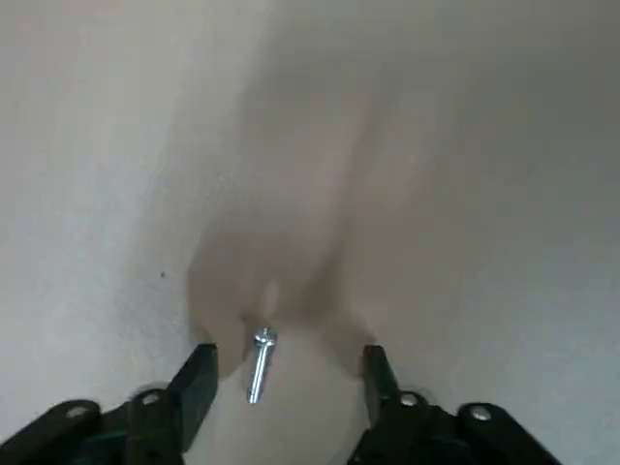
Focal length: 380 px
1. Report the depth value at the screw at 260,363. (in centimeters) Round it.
15 cm
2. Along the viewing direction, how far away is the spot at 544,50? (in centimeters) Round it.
13 cm
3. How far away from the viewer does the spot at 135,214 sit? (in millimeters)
143 mm
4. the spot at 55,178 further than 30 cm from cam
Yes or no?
no
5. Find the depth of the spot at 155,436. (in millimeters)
81 mm
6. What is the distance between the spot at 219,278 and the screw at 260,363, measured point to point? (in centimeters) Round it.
4 cm
